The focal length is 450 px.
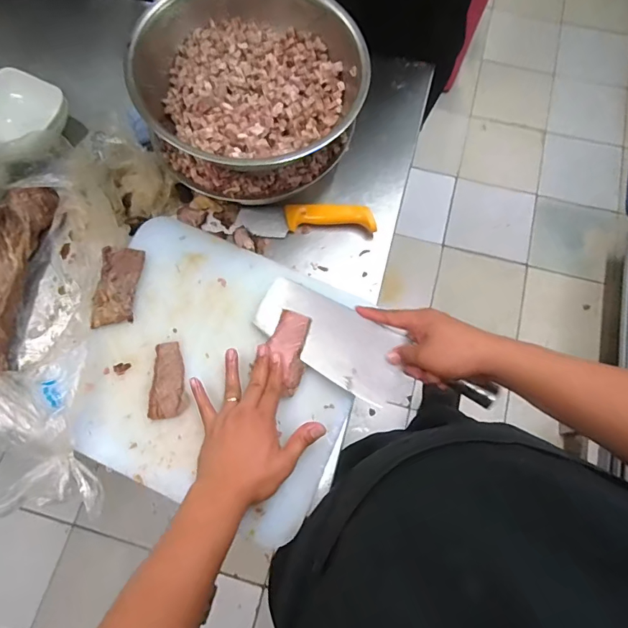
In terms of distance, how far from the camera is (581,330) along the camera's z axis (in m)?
1.534

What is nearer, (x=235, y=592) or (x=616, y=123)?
(x=235, y=592)

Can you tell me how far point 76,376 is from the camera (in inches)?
23.07

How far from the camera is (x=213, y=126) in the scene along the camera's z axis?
0.578 metres

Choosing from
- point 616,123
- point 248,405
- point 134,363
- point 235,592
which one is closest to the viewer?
point 248,405

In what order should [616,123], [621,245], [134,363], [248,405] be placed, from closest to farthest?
[248,405] < [134,363] < [621,245] < [616,123]

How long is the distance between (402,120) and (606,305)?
3.836ft

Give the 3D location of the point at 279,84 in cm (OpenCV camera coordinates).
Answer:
(-4.5, -30.5, 59.6)

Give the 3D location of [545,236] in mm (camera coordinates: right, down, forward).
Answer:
(843, -284, 1635)

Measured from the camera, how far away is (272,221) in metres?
0.697

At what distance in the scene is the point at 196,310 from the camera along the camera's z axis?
2.114 ft

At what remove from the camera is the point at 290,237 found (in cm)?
69.7

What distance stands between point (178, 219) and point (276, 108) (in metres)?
0.229

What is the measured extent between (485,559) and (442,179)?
169.9 cm

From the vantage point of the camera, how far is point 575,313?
1542 millimetres

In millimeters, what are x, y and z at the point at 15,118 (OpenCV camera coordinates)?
(-469, -307, 704)

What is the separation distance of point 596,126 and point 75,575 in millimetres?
2389

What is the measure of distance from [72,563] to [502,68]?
233.2 centimetres

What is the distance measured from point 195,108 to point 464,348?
0.455 meters

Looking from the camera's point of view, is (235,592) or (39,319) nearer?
(39,319)

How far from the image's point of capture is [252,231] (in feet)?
2.288

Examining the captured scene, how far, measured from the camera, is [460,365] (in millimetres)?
490

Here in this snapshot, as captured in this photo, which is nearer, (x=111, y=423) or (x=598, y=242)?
(x=111, y=423)
